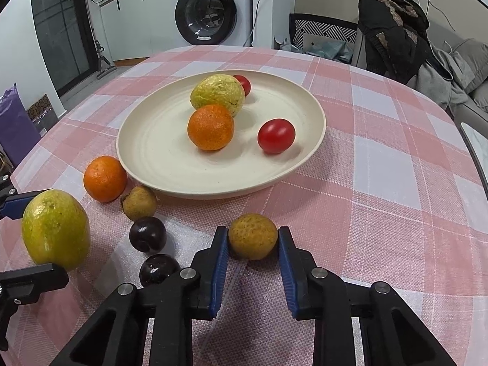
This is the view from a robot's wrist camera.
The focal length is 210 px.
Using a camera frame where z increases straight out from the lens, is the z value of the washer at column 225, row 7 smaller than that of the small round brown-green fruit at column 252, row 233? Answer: no
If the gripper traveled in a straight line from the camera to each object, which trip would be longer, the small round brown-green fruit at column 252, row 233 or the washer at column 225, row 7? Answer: the washer
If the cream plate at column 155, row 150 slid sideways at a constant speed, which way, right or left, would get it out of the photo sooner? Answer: left
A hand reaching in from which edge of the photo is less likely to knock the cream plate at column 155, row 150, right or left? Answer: right
